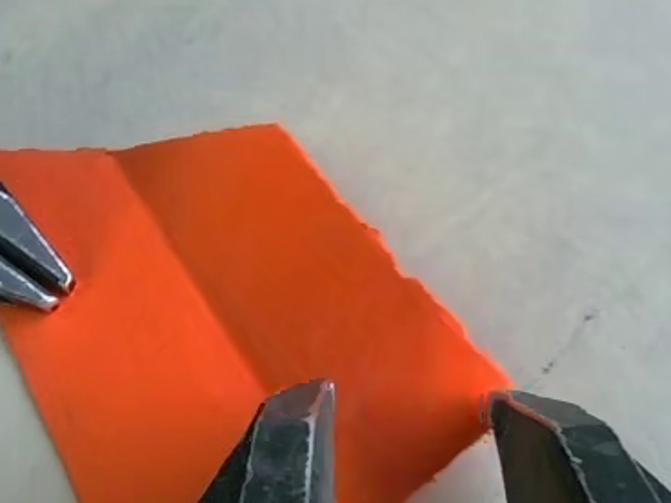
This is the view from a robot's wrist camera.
[request] If you measured from the camera, how much farther would the spot at pixel x=230, y=102 be than the spot at pixel x=517, y=216?
[reply] 0.037m.
[request] Which lies at the greater depth: the spot at pixel x=388, y=491 or the spot at pixel x=584, y=451?
[reply] The spot at pixel x=388, y=491.
[request] How far would I have to move to get from the spot at pixel x=517, y=216 to the spot at pixel x=230, y=102 in a straight line?
[reply] 0.075m.
[request] Find the depth of the spot at pixel x=637, y=11.
[reply] 0.152m.
[request] Need depth of the spot at pixel x=204, y=255 from the camera.
[reply] 0.147m.
[request] Does the spot at pixel x=399, y=458 fall at a range of less than 0.27m from the camera? Answer yes or no.
[reply] Yes.
